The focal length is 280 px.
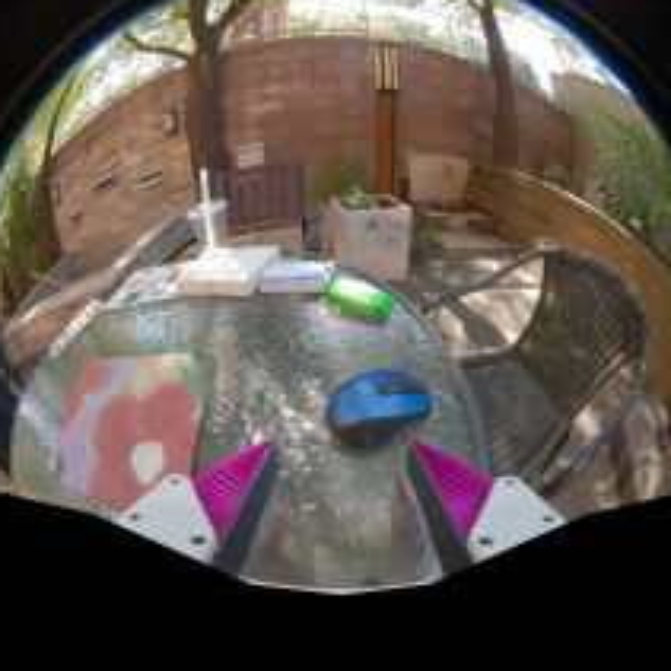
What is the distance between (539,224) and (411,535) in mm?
2767

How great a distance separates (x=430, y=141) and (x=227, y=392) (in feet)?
11.819

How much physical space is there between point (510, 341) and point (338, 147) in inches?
106.51

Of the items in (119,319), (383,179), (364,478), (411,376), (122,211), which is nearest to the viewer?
(364,478)

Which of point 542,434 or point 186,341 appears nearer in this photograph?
point 186,341

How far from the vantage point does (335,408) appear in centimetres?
22.3

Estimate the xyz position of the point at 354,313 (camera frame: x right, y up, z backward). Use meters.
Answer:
(0.024, 0.029, -0.356)

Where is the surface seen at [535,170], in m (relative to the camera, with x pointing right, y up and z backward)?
(2.987, 2.526, -2.725)

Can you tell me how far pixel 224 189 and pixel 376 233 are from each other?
0.923m

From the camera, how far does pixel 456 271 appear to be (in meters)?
1.920

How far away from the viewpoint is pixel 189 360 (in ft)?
0.987

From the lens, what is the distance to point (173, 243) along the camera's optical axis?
205.3 cm

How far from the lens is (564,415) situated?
565 millimetres

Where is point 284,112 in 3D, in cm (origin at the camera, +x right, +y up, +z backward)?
(-57.6, 247.1, -228.2)

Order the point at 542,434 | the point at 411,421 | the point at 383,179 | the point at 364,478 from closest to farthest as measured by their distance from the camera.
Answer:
the point at 364,478 → the point at 411,421 → the point at 542,434 → the point at 383,179

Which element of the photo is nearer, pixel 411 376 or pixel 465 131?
pixel 411 376

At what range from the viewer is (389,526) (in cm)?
16.5

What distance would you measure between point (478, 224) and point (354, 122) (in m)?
1.815

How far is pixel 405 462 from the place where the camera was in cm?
20.6

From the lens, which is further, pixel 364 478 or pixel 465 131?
pixel 465 131

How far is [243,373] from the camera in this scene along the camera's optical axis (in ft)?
0.937

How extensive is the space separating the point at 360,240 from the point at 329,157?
1.877 metres

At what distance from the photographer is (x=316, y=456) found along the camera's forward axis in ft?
0.702
